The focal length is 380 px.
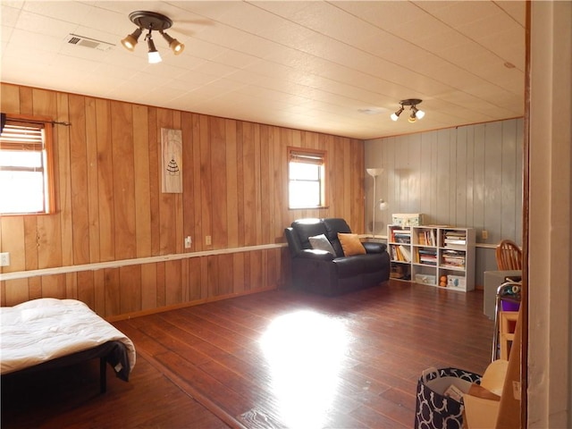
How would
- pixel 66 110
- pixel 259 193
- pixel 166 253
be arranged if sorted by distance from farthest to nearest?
1. pixel 259 193
2. pixel 166 253
3. pixel 66 110

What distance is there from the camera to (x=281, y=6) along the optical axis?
2.10 meters

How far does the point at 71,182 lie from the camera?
3.79 m

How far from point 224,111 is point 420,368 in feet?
11.1

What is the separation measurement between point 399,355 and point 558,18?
2.98 meters

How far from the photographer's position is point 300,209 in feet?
19.5

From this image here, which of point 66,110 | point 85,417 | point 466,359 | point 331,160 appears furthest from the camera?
point 331,160

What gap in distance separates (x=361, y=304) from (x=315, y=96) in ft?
8.10

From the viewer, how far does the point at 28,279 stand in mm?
3541

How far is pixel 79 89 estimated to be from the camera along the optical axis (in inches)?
144

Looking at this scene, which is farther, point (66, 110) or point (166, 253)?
point (166, 253)

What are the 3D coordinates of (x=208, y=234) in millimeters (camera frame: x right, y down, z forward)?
(-967, 252, 4812)

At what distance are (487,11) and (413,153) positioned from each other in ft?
13.5

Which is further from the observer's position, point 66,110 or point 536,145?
point 66,110

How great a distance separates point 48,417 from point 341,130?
496 cm

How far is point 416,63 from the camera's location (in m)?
2.96

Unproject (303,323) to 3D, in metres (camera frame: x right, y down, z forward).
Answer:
(0.18, 1.12, 3.97)

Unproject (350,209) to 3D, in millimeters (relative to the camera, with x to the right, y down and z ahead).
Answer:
(1127, -86, 6691)

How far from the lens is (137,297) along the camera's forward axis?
422 centimetres

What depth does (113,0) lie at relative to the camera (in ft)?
6.67

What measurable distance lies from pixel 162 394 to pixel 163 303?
6.45ft

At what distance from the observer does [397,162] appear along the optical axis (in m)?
6.41

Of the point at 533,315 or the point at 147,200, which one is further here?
the point at 147,200
